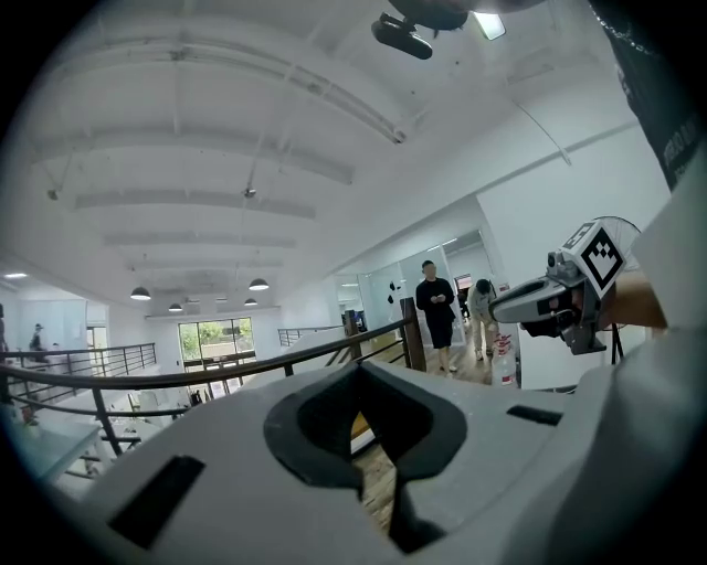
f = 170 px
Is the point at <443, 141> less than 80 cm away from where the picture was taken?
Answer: No
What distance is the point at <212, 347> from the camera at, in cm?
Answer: 568.5 cm
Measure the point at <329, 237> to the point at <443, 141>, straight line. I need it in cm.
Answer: 280.8 cm
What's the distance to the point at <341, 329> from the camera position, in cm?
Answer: 331.9 cm
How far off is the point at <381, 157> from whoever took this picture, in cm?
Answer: 243.7 cm
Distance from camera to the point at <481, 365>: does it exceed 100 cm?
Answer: Yes
